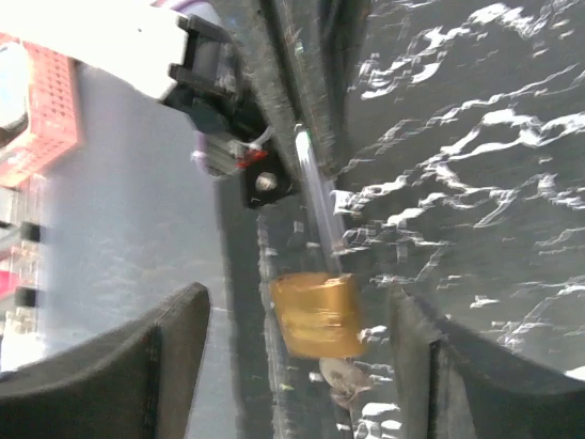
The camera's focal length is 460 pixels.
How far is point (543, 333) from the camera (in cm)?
33.9
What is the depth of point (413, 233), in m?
0.41
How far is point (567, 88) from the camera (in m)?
0.37
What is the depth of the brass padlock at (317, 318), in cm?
15.0
